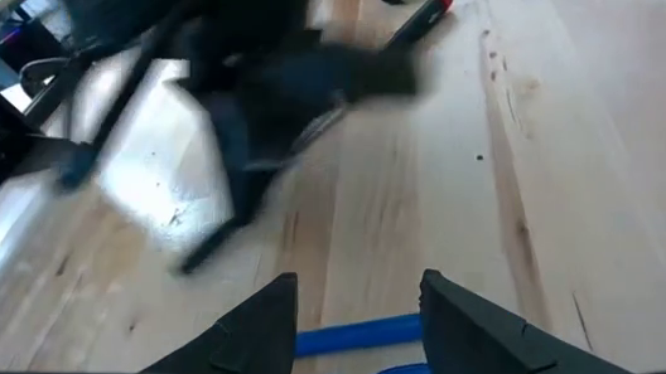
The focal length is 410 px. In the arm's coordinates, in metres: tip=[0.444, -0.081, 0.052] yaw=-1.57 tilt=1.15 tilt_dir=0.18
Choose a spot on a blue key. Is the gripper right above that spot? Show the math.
Blue key: at (353, 333)
Spot straight below the gripper: (410, 367)
Gap right in the image ~ -0.020 m
Gap up in the image ~ 0.017 m
Image right, in the arm's axes = (cos(yaw), sin(yaw)) = (cos(-1.57), sin(-1.57)) = (0.001, -1.000)
Image up, in the arm's axes = (-sin(yaw), cos(yaw)) = (1.000, 0.001)
Move = gap right * image right + gap up * image up = -0.020 * (0.001, -1.000) + 0.017 * (1.000, 0.001) = (0.017, 0.020) m
New position = tip + move = (0.444, -0.081) + (0.017, 0.020) = (0.461, -0.061) m
Length of the move = sqrt(0.017**2 + 0.020**2) = 0.026 m
Lined up (within 0.02 m)? 0.026 >= 0.02, so no
